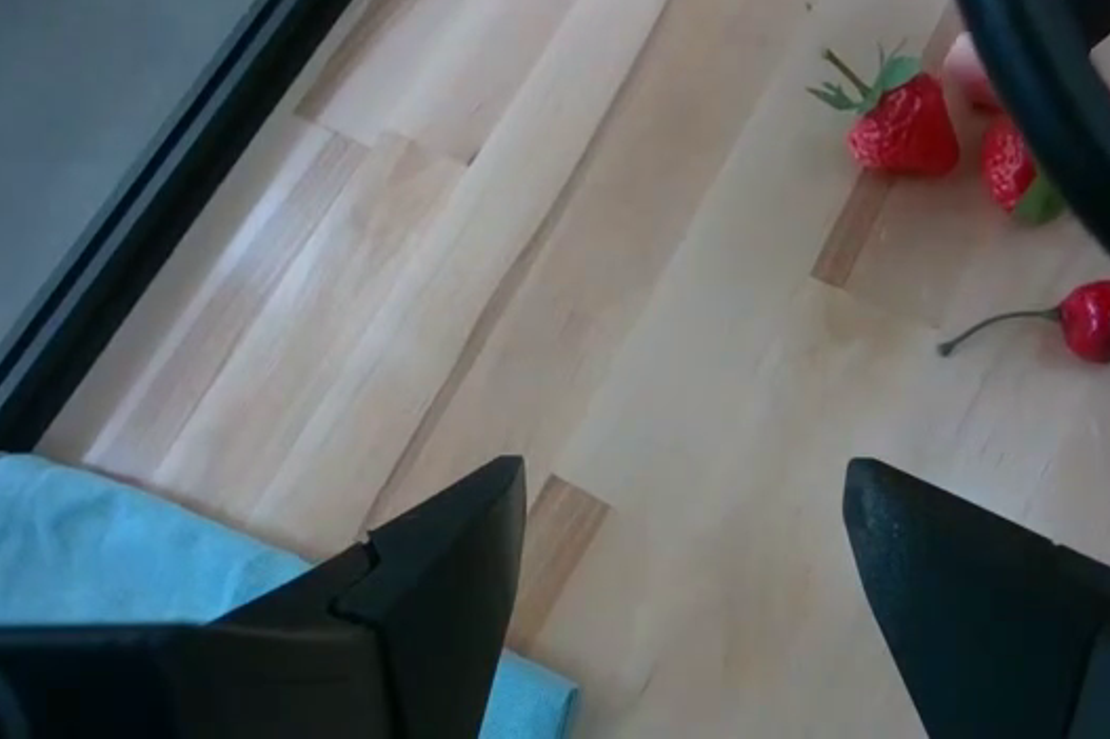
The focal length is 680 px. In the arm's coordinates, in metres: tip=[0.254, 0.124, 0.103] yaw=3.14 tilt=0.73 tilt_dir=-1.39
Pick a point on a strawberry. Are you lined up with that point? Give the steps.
Strawberry: pixel (902, 135)
Spot straight below the gripper: (718, 551)
Error right in the picture ≈ 0.064 m
Error up in the picture ≈ 0.119 m
Picture right, in the arm's axes = (cos(yaw), sin(yaw)) = (cos(3.14), sin(3.14)) = (-1.000, 0.002)
Picture up, in the arm's axes = (-sin(yaw), cos(yaw)) = (-0.002, -1.000)
Move = error right · picture right + error up · picture up = 0.064 · (-1.000, 0.002) + 0.119 · (-0.002, -1.000) = (-0.064, -0.119) m
New position = tip + move = (0.254, 0.124) + (-0.064, -0.119) = (0.190, 0.005) m
Length of the move = √((-0.064)² + (-0.119)²) = 0.135 m
Lined up (within 0.02 m)? 0.135 ≥ 0.02, so no
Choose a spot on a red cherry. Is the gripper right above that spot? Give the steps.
Red cherry: pixel (1104, 316)
Spot straight below the gripper: (718, 551)
Error right in the picture ≈ 0.110 m
Error up in the picture ≈ 0.058 m
Picture right, in the arm's axes = (cos(yaw), sin(yaw)) = (cos(3.14), sin(3.14)) = (-1.000, 0.002)
Picture up, in the arm's axes = (-sin(yaw), cos(yaw)) = (-0.002, -1.000)
Move = error right · picture right + error up · picture up = 0.110 · (-1.000, 0.002) + 0.058 · (-0.002, -1.000) = (-0.110, -0.058) m
New position = tip + move = (0.254, 0.124) + (-0.110, -0.058) = (0.144, 0.066) m
Length of the move = √((-0.110)² + (-0.058)²) = 0.124 m
Lined up (within 0.02 m)? 0.124 ≥ 0.02, so no
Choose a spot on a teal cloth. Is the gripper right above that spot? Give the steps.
Teal cloth: pixel (74, 550)
Spot straight below the gripper: (718, 551)
Error right in the picture ≈ -0.219 m
Error up in the picture ≈ 0.003 m
Picture right, in the arm's axes = (cos(yaw), sin(yaw)) = (cos(3.14), sin(3.14)) = (-1.000, 0.002)
Picture up, in the arm's axes = (-sin(yaw), cos(yaw)) = (-0.002, -1.000)
Move = error right · picture right + error up · picture up = -0.219 · (-1.000, 0.002) + 0.003 · (-0.002, -1.000) = (0.219, -0.003) m
New position = tip + move = (0.254, 0.124) + (0.219, -0.003) = (0.473, 0.121) m
Length of the move = √(0.219² + (-0.003)²) = 0.219 m
Lined up (within 0.02 m)? 0.219 ≥ 0.02, so no
